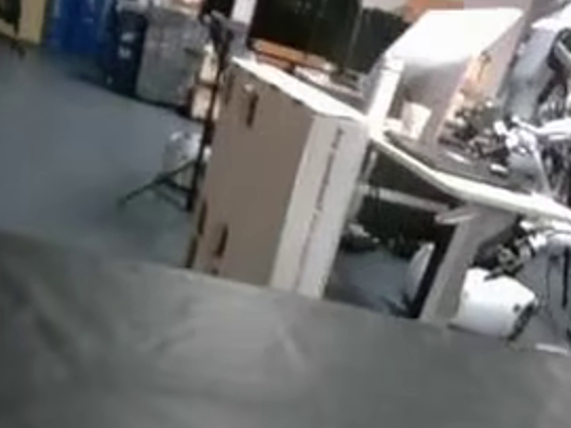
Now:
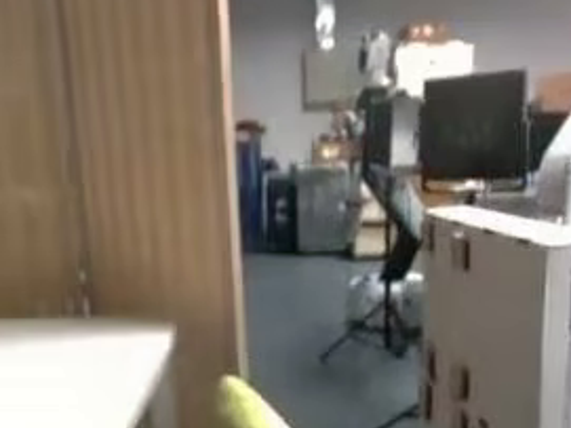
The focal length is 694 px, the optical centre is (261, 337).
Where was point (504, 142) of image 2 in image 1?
[335, 19]
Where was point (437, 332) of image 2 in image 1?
[212, 185]
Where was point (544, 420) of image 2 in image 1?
[276, 276]
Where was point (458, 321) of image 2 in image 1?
[231, 178]
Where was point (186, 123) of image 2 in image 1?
out of view
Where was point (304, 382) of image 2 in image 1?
[91, 221]
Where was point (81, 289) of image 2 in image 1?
out of view
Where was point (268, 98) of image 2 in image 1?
out of view
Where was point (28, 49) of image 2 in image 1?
out of view
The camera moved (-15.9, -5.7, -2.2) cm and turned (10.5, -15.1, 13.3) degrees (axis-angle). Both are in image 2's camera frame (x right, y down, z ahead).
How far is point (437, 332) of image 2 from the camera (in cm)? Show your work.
In image 1: (212, 185)
Lens distortion: small
Without the rotation = (212, 185) rotated by (-10.5, 15.1, -13.3) degrees = (376, 307)
Disparity in x = 376 - 437 = -61 px
Pixels from centre = 376 - 261 = 115 px
Depth = (focal length × move right - pixels from centre × move ahead) / disparity = (694 × (-15.9) - 115 × (-2.2)) / (-61) = (-11034.6 - (-253)) / (-61) = -10781.6 / (-61) = 176.7 cm
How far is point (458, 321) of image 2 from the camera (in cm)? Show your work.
In image 1: (231, 178)
Lens distortion: small
Without the rotation = (231, 178) rotated by (-10.5, 15.1, -13.3) degrees = (392, 296)
Disparity in x = 392 - 458 = -66 px
Pixels from centre = 392 - 261 = 131 px
Depth = (focal length × move right - pixels from centre × move ahead) / disparity = (694 × (-15.9) - 131 × (-2.2)) / (-66) = (-11034.6 - (-288.2)) / (-66) = -10746.4 / (-66) = 162.8 cm
